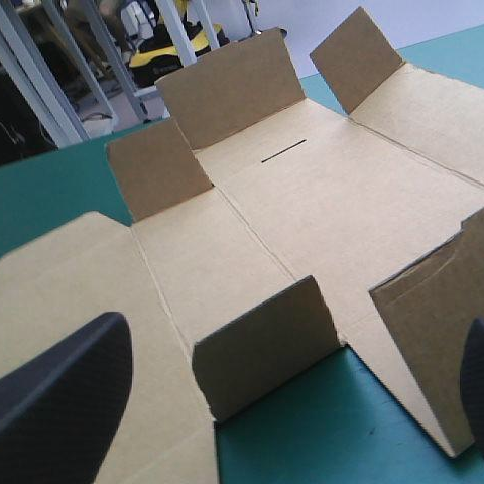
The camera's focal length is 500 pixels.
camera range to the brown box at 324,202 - 0.47 metres
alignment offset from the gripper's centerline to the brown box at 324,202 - Right: 0.03 metres, down: 0.08 metres
